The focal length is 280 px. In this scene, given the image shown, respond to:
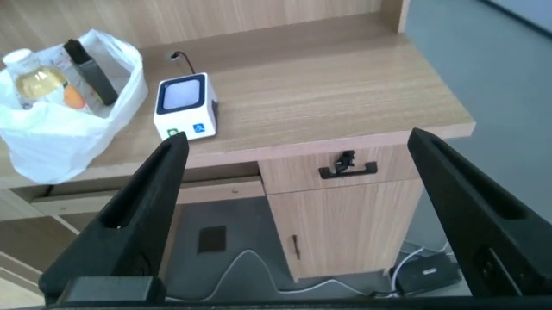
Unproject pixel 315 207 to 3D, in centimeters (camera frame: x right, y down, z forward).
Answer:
(9.7, 12.7, 67.9)

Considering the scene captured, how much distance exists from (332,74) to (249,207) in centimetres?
77.7

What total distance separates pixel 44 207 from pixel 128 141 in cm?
27.3

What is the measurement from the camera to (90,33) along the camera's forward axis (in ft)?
1.960

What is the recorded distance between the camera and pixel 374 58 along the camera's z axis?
0.627 m

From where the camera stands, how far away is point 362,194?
0.649 m

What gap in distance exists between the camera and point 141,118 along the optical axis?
0.583m

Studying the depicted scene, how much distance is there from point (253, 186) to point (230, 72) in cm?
27.5

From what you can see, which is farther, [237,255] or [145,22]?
[237,255]

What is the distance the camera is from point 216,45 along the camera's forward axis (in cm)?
76.9

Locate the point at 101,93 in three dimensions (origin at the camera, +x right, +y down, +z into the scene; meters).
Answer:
(-0.376, -0.132, 0.606)

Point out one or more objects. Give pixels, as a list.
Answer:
- bag (59, 102)

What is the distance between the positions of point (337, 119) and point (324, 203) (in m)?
0.241

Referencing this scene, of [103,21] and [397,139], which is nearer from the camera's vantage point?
[397,139]

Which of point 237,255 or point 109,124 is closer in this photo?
point 109,124

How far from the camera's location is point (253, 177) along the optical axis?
0.589 meters

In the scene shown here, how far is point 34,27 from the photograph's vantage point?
76.1 centimetres

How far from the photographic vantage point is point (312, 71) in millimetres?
621
